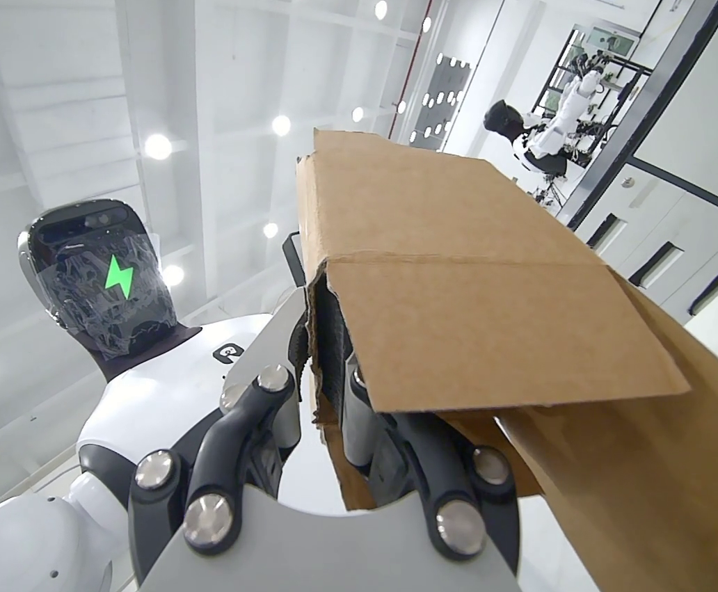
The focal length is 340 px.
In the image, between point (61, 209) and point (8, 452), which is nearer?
point (61, 209)

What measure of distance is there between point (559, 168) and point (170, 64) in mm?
3745

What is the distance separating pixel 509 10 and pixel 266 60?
15.817ft

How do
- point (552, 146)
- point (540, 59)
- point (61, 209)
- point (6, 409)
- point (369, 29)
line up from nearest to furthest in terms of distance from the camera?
point (61, 209), point (552, 146), point (6, 409), point (369, 29), point (540, 59)

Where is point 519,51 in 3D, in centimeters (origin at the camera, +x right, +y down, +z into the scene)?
(293.5, -449.8, 610.0)

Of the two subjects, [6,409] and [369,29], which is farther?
[369,29]

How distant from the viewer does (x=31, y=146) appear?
235.2 centimetres

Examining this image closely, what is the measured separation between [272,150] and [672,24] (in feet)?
20.65

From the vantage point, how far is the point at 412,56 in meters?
6.57

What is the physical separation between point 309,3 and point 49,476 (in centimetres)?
678.2

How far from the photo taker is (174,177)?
375.7 centimetres

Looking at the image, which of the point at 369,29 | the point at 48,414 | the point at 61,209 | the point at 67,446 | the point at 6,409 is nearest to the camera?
the point at 61,209

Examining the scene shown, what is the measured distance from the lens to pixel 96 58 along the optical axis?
2.50 m

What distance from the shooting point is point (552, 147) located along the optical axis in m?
1.92

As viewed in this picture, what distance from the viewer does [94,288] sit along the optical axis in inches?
15.52

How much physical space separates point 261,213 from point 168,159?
1.62 metres

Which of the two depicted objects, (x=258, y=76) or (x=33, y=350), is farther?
(x=258, y=76)

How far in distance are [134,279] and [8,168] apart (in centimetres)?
324.8

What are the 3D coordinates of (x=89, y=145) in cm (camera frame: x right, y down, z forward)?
(-237.6, -131.9, 273.9)

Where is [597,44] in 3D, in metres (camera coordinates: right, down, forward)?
(3.966, -4.172, 5.410)

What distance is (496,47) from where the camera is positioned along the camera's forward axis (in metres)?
6.25

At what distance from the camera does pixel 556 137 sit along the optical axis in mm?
1878

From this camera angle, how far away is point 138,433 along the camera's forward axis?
0.32 metres
